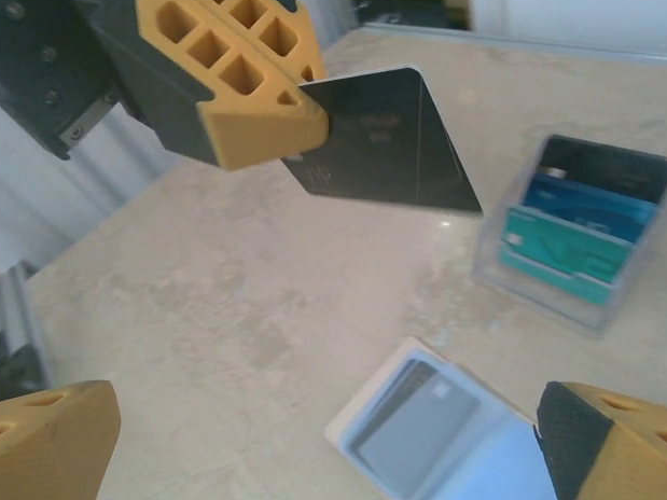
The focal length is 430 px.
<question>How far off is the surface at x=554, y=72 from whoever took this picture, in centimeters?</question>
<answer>Around 52 cm.</answer>
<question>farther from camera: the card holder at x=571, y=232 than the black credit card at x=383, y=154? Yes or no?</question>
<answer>Yes.</answer>
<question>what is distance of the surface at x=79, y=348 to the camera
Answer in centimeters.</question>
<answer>Around 49 cm.</answer>
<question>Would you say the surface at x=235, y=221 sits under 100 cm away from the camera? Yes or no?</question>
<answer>Yes.</answer>
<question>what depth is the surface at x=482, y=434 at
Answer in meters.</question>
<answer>Around 0.29 m.</answer>
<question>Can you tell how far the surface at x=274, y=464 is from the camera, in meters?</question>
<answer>Around 0.33 m.</answer>
